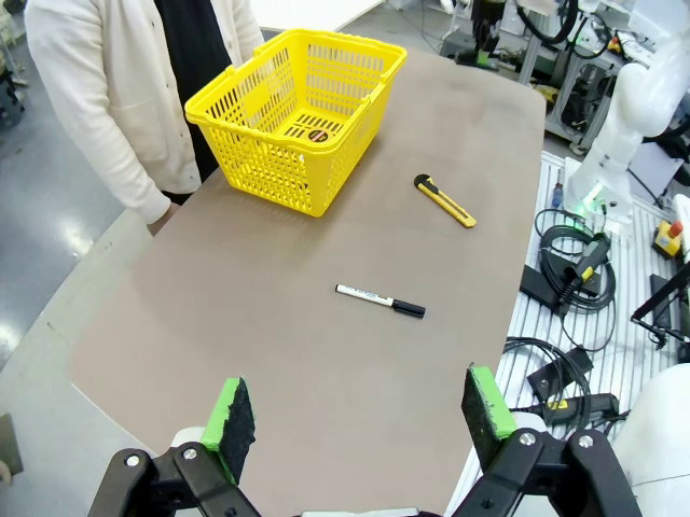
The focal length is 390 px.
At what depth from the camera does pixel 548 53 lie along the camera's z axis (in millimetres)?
2603

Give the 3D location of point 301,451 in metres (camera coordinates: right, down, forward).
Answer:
(-0.053, 0.239, 0.452)

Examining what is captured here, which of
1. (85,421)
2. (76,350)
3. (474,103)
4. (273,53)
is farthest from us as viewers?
(85,421)

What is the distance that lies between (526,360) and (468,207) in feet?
1.03

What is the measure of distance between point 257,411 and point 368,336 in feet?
0.61

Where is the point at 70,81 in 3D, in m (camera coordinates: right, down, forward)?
(-0.423, -0.282, 0.452)

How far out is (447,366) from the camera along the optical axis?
0.52 metres

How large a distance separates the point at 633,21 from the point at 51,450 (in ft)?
11.92

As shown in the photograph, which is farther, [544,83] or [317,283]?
[544,83]

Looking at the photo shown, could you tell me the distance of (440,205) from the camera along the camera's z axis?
2.251ft

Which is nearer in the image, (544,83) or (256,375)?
(256,375)

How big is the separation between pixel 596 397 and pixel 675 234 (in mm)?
568

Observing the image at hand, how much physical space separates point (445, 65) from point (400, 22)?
114.29 inches

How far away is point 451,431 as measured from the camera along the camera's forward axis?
471 millimetres

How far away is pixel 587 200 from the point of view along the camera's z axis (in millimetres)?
876

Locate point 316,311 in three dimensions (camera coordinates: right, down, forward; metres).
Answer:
(-0.039, 0.071, 0.565)

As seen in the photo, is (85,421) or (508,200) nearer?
(508,200)

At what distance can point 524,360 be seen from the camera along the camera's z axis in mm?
675

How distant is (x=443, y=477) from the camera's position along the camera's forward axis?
0.44m

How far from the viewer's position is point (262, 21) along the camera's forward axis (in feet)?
3.95

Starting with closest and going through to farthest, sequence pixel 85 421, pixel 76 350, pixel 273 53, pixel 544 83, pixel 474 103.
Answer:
pixel 76 350 → pixel 273 53 → pixel 474 103 → pixel 85 421 → pixel 544 83

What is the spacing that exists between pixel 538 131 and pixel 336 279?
0.66 m

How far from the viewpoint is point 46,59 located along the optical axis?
1.333 ft
